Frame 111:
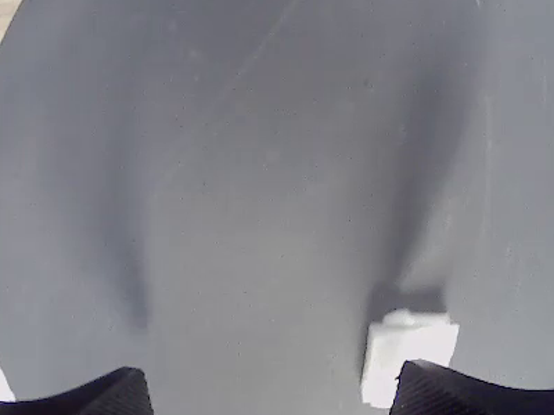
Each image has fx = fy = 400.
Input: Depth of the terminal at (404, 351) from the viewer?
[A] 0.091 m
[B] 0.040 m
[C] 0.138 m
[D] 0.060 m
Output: A
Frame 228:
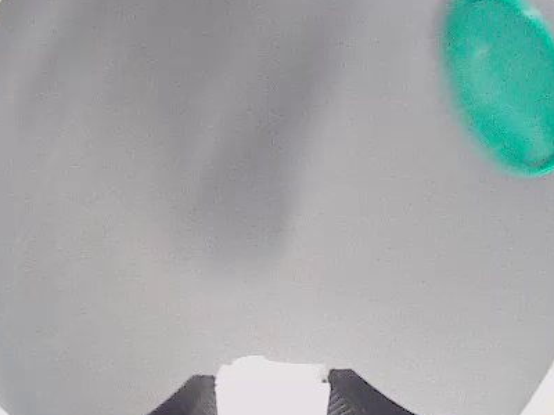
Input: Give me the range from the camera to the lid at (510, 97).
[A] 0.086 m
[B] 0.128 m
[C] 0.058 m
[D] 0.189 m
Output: B
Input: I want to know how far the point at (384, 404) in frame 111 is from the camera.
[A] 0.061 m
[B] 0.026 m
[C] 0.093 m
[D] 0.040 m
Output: C
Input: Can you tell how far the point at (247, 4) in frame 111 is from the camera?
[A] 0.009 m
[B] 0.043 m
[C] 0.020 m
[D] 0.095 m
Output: D
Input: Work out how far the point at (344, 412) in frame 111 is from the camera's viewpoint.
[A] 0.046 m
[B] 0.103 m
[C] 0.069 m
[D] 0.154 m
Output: B
